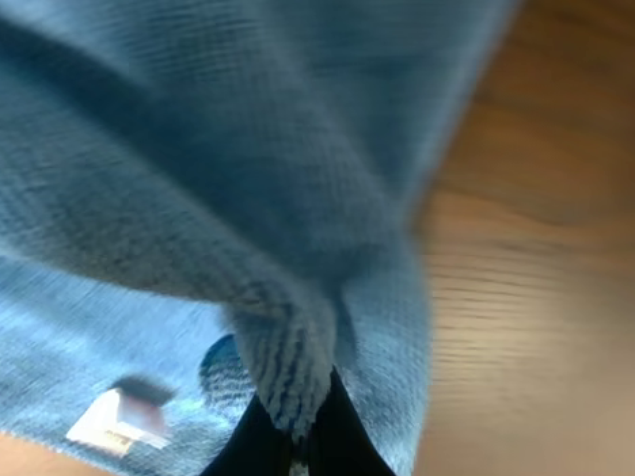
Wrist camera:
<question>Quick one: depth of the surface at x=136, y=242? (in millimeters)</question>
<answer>Along the camera's viewing axis, the surface at x=136, y=242 is 113 millimeters out.</answer>
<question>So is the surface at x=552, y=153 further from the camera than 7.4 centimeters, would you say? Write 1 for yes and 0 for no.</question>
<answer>1</answer>
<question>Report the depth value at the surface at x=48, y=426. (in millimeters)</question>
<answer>From the viewpoint of this photo, the surface at x=48, y=426 is 136 millimeters away.</answer>
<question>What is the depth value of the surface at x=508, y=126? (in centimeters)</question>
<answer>The surface at x=508, y=126 sits 14.7 centimeters from the camera.</answer>
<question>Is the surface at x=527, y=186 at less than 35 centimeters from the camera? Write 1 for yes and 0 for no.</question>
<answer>1</answer>
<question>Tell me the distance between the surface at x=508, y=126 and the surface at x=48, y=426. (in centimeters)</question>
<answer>The vector from the surface at x=508, y=126 to the surface at x=48, y=426 has a length of 17.8 centimeters.</answer>
